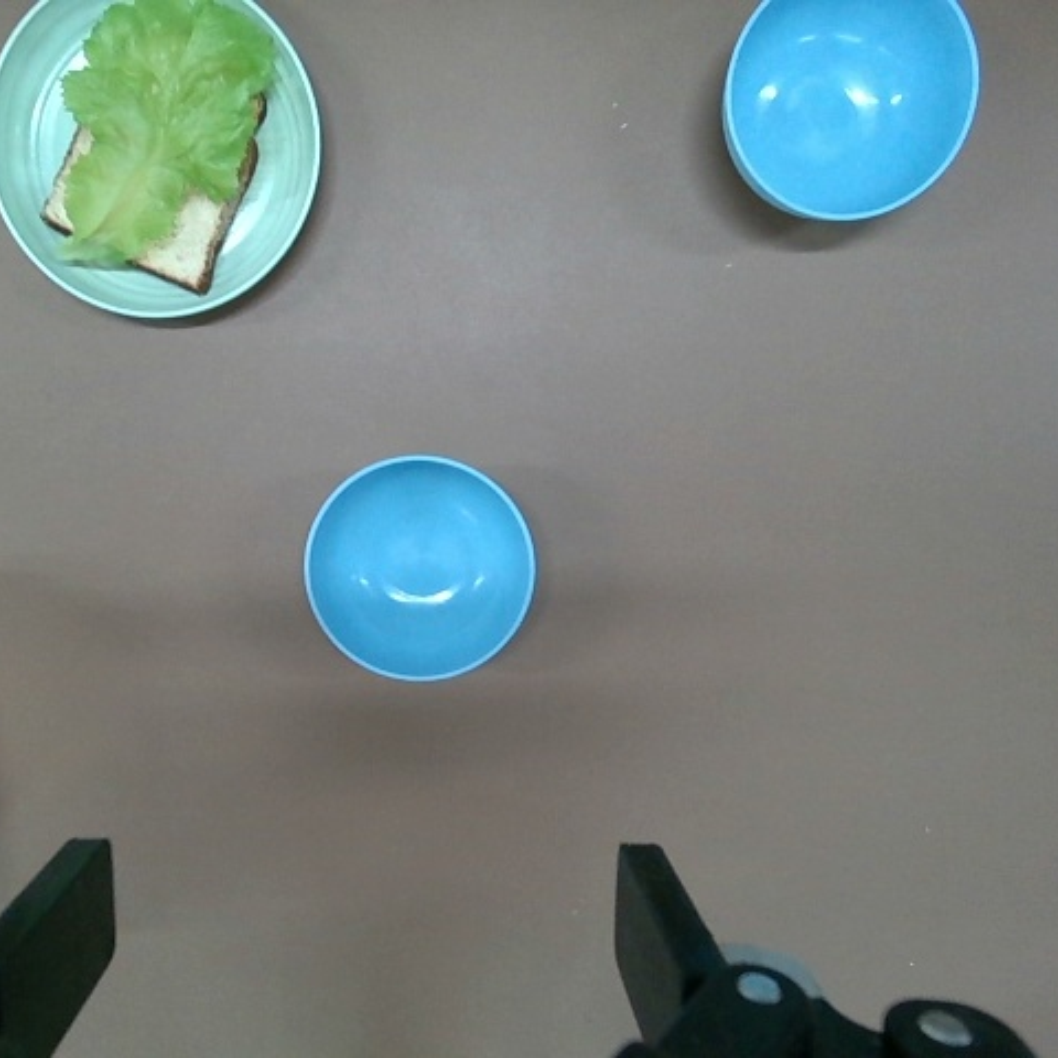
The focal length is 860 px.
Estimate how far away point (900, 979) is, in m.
0.58
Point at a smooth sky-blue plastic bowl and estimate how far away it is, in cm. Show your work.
Location: (849, 93)
Edge pixels: (724, 110), (975, 110)
Apparent span = 975 - 724 = 251 px
True span: about 13.4 cm
Depth = focal length * true span / apparent span = 860 * 13.4 / 251 = 45.9 cm
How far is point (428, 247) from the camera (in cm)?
52.8
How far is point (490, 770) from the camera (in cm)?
57.4
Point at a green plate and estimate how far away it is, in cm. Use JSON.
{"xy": [27, 133], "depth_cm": 52.1}
